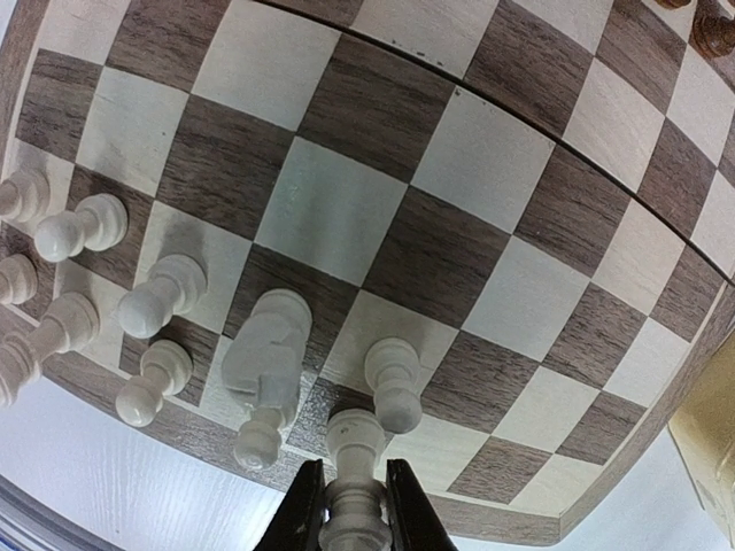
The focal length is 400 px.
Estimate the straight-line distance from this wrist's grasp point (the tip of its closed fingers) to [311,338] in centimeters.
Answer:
4.0

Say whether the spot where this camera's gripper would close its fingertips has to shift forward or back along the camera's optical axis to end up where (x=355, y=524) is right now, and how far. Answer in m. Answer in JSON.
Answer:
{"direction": "back", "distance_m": 0.018}

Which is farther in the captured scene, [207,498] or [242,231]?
[207,498]

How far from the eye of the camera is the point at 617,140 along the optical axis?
0.298 ft

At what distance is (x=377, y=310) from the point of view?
0.106m

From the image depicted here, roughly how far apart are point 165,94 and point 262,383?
3.03 inches

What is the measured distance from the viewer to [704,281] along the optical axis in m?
0.104

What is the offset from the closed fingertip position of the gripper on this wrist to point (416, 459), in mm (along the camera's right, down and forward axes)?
(20, 10, 30)

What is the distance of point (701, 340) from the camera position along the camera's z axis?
4.37 inches

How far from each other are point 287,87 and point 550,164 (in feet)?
0.231

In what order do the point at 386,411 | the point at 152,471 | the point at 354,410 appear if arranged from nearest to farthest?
the point at 386,411 → the point at 354,410 → the point at 152,471

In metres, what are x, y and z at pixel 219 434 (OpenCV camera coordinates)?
(-0.047, 0.053, 0.120)

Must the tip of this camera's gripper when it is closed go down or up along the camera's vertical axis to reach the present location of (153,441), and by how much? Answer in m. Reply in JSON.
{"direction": "down", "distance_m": 0.023}

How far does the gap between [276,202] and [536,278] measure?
73 mm

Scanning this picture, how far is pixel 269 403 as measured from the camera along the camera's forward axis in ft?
0.239

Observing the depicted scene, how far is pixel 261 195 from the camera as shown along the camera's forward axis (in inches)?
3.80

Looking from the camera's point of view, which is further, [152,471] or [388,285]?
[152,471]

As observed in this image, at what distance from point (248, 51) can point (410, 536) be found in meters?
0.113

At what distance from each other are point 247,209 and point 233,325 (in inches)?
1.31

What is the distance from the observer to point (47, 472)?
16.5cm

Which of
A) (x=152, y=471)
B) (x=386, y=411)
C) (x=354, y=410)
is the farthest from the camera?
(x=152, y=471)

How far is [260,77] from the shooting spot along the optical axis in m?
0.087

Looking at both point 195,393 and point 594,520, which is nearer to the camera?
point 195,393

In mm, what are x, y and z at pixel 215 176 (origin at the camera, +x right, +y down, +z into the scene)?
(-37, -26, 95)

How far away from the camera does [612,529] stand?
0.180 m

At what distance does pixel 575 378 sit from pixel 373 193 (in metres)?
0.088

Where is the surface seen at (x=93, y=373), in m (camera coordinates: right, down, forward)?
(-0.093, 0.034, 0.114)
